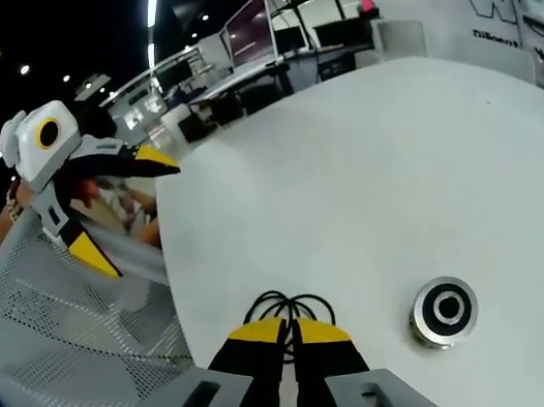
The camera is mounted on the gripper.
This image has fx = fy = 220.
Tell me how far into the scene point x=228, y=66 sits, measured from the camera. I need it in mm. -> 4128 millimetres.
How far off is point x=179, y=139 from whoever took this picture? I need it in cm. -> 327.4 centimetres.
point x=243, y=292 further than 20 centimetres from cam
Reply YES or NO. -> NO.
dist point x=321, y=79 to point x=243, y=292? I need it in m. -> 2.135 metres.
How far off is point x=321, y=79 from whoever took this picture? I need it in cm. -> 181.3 centimetres.
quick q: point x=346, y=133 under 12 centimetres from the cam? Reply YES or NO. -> NO.
